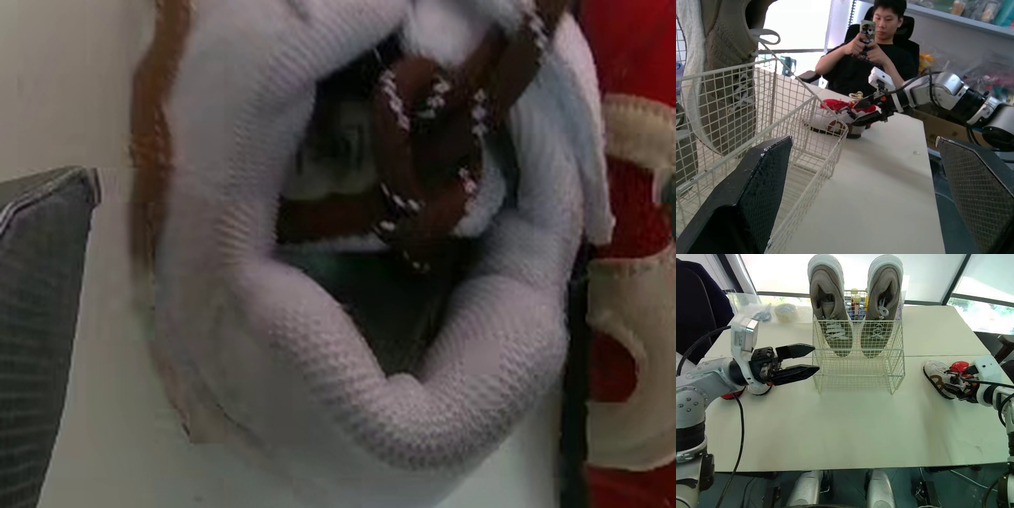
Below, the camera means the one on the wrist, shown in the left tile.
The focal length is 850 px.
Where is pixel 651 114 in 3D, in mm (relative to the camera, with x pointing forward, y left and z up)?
(135, -50, 23)

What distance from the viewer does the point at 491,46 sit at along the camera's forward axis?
0.336ft

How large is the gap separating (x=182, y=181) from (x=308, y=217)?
0.016 metres

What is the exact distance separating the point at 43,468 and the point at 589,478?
9.8cm

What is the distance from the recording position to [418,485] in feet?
0.321

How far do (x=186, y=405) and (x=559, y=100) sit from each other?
0.064 m

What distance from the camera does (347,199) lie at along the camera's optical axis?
0.338 ft

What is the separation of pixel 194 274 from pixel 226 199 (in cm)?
1.0

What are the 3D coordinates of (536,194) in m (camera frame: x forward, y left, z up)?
(0.113, -0.026, 0.008)

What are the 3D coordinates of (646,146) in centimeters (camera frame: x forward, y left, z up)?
(13.5, -4.9, 1.7)

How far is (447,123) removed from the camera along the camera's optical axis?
0.339ft

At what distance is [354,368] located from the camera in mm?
95

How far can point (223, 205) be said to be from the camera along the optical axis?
0.316ft

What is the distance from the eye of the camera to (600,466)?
5.78 inches

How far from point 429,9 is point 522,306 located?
0.127 feet

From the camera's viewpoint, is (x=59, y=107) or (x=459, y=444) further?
(x=59, y=107)

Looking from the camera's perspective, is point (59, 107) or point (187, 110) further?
point (59, 107)

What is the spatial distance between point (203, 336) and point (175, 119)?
27 mm

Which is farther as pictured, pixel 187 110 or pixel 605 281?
pixel 605 281

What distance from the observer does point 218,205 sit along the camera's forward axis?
97 mm

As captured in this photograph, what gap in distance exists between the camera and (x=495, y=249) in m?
0.113
